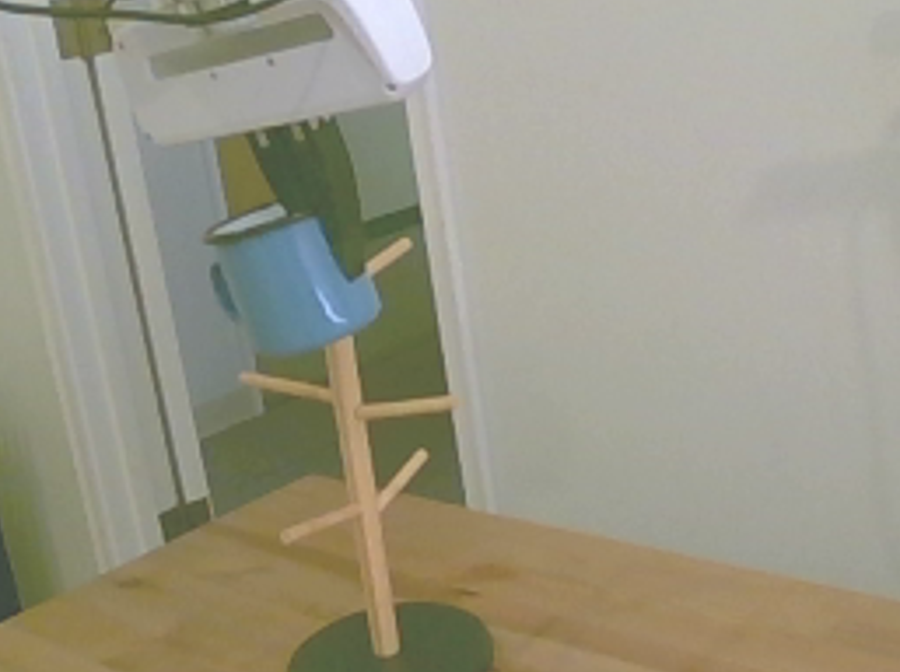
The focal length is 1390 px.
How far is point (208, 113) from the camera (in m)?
0.777
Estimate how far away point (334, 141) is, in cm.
77.0
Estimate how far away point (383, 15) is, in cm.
69.2
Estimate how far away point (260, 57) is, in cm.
73.6
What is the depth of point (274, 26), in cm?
72.3
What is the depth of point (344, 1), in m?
0.681
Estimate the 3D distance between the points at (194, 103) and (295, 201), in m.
0.078
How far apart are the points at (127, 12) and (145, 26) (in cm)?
3.0
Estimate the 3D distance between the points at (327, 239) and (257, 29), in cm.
12.5
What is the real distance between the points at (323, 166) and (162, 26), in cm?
11.7
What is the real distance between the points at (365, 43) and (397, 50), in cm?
1.7
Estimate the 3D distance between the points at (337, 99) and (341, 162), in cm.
6.0
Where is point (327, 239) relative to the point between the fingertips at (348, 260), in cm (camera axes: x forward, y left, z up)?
-1.6, 1.0, 1.1
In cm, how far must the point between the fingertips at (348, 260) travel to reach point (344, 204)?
3.7
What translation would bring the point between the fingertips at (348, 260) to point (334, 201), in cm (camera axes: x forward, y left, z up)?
-3.0, 0.4, 3.2
